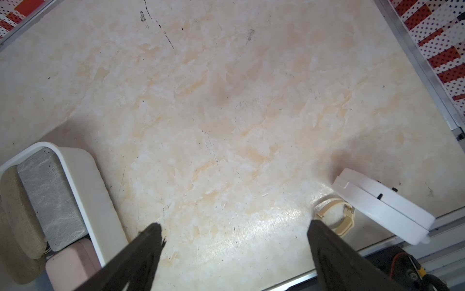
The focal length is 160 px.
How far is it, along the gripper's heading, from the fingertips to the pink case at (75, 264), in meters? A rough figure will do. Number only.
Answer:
0.10
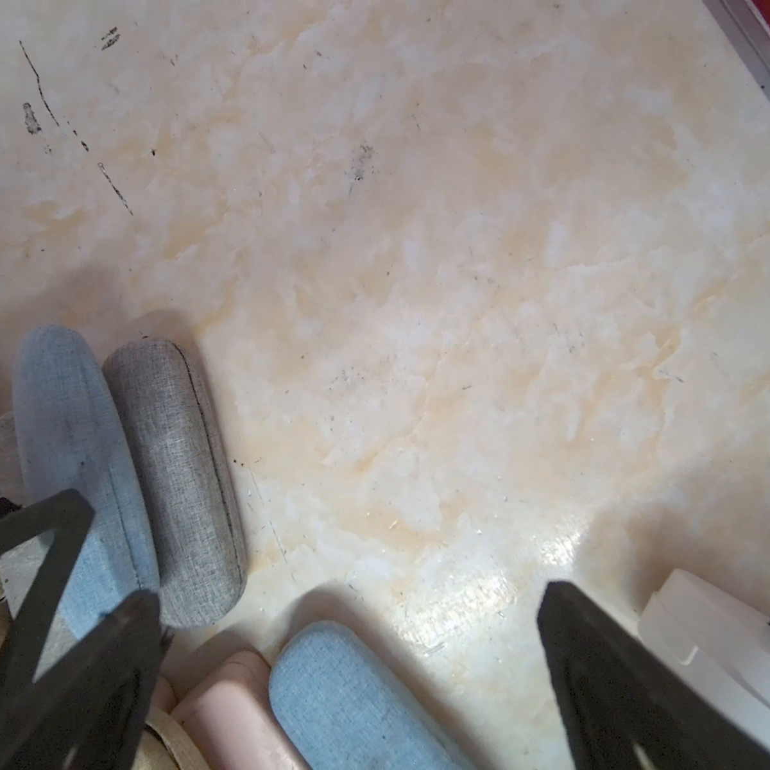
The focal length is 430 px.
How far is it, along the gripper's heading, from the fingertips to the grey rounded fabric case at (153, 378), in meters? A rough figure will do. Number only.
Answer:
0.16
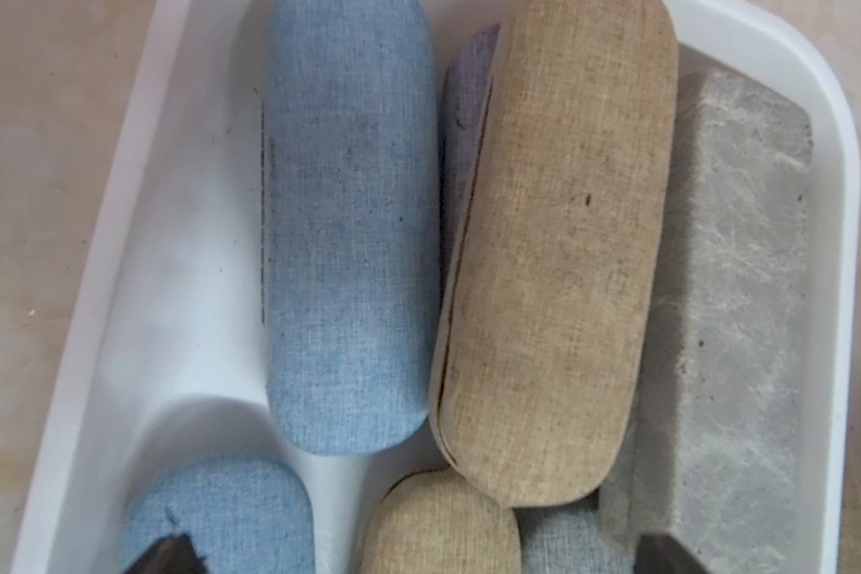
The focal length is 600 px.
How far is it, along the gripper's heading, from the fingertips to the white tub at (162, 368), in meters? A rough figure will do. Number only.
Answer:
0.10
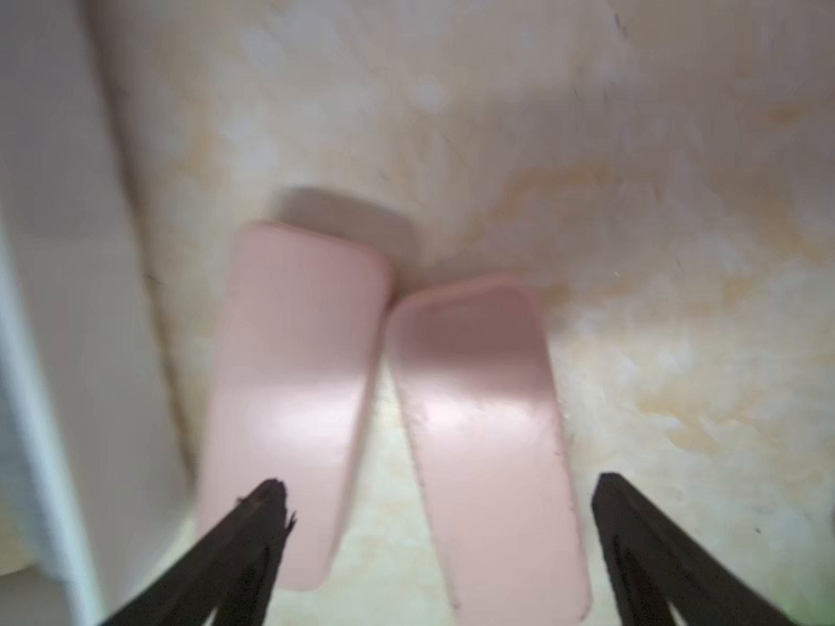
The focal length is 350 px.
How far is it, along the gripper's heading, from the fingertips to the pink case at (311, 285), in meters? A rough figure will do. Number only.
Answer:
0.08
